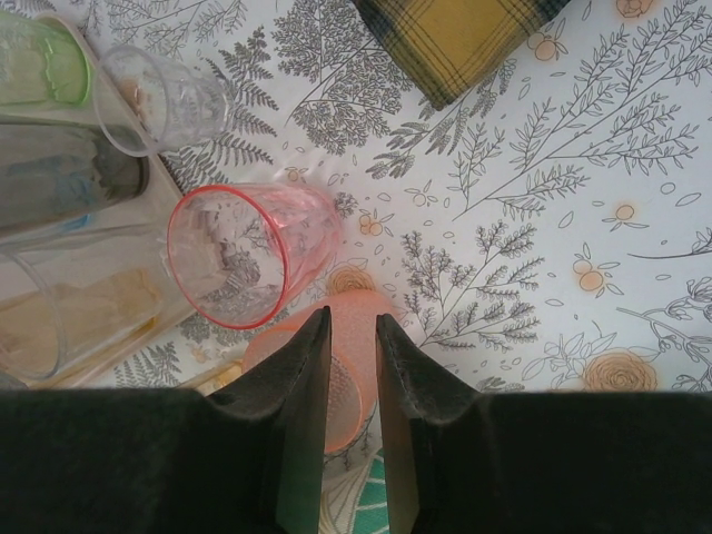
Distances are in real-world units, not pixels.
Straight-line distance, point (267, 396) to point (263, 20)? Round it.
29 centimetres.
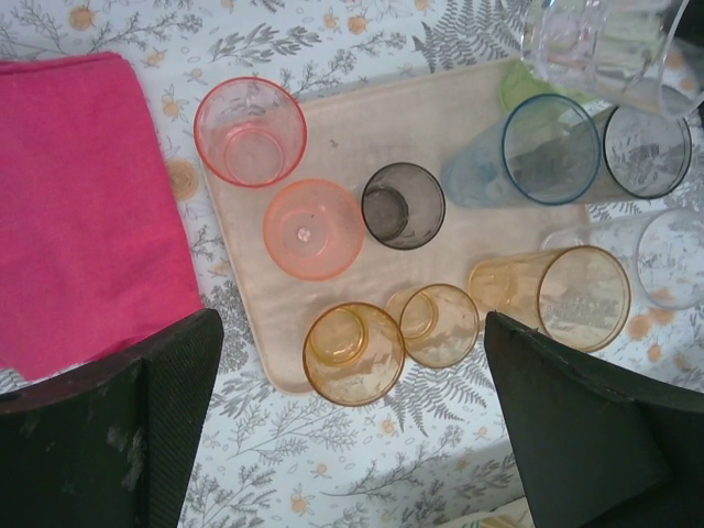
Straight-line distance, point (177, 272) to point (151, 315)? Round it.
4 centimetres.
